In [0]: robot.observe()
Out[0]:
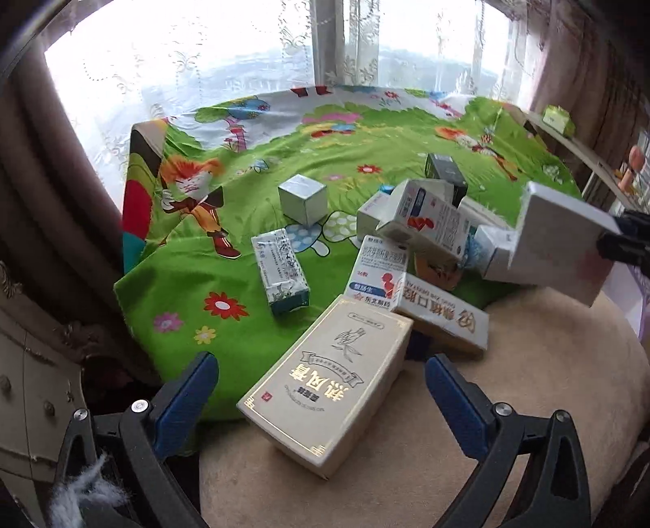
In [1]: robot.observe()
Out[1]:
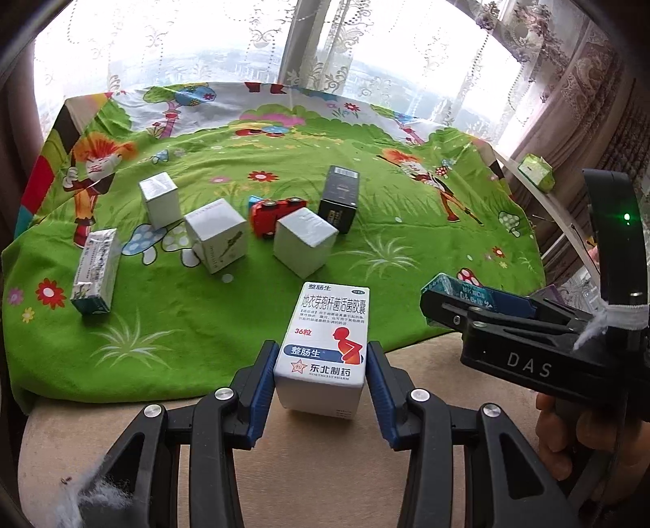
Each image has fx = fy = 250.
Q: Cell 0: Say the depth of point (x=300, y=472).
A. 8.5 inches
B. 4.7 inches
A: B
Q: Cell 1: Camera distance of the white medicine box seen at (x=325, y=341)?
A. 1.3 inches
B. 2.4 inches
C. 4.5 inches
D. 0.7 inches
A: C
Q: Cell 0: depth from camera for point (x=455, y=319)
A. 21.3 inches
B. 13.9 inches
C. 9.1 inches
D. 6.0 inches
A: D
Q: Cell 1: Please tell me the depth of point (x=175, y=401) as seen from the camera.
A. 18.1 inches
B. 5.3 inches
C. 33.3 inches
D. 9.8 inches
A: B
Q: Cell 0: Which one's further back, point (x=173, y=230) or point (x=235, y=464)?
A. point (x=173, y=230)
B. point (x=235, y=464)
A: A
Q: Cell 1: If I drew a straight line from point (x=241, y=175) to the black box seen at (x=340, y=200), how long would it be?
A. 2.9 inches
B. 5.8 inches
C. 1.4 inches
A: B
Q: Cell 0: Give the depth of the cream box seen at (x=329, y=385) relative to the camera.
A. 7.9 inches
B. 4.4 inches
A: B
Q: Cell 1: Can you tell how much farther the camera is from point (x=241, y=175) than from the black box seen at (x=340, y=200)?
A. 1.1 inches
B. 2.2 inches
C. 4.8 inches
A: B
